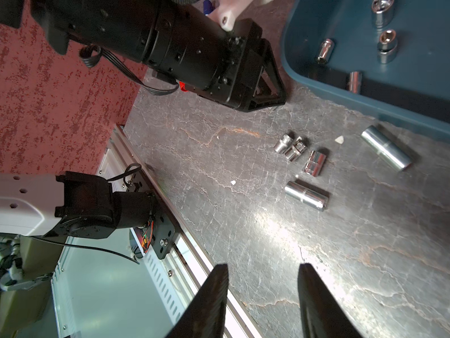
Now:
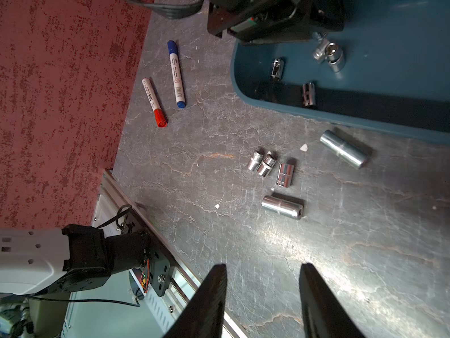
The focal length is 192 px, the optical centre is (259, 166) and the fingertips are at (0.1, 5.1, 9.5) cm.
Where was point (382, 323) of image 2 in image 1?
[392, 328]
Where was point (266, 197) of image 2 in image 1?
[290, 183]
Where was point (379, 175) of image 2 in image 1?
[419, 182]
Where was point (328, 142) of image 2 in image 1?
[370, 138]
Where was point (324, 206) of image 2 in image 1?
[351, 203]
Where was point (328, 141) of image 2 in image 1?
[370, 137]
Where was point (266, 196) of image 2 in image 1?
[290, 181]
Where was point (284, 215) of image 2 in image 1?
[307, 205]
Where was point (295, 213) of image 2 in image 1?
[321, 204]
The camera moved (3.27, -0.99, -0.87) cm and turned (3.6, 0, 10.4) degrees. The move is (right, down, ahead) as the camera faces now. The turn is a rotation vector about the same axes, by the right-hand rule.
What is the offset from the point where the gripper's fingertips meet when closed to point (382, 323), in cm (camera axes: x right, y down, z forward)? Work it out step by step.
In image 1: (392, 328)
Lens distortion: small
With the camera's turn undone = (392, 328) rotated by (-3.6, 0, -10.4) degrees = (429, 321)
Shift in x = 429 − 382 = 47 px
Pixels from centre = 429 − 259 = 170 px
Depth = (focal length × move right − pixels from centre × move ahead) ÷ shift = (192 × 3.27 − 170 × (-0.87)) ÷ 47 = (627.84 − (-147.9)) ÷ 47 = 775.74 ÷ 47 = 16.5 cm
Right of the camera ≈ 10.7 cm
Down from the camera ≈ 12.6 cm
From the fingertips = (right, down, depth) − fingertips = (10.7, 12.6, 16.5) − (0.1, 5.1, 9.5) = (10.6, 7.5, 7.0) cm
Would the fingertips close on that exact spot? no
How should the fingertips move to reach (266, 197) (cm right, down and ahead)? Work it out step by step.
In image 1: (290, 183)
Lens distortion: small
With the camera's turn undone = (290, 183) rotated by (-3.6, 0, -10.4) degrees = (294, 189)
Shift in x = 294 − 266 = 28 px
Pixels from centre = 294 − 259 = 35 px
Depth = (focal length × move right − pixels from centre × move ahead) ÷ shift = (192 × 3.27 − 35 × (-0.87)) ÷ 28 = (627.84 − (-30.45)) ÷ 28 = 658.29 ÷ 28 = 23.5 cm
Right of the camera ≈ 0.9 cm
Down from the camera ≈ 3.5 cm
From the fingertips = (right, down, depth) − fingertips = (0.9, 3.5, 23.5) − (0.1, 5.1, 9.5) = (0.8, -1.6, 14.0) cm
Would the fingertips close on that exact spot? no
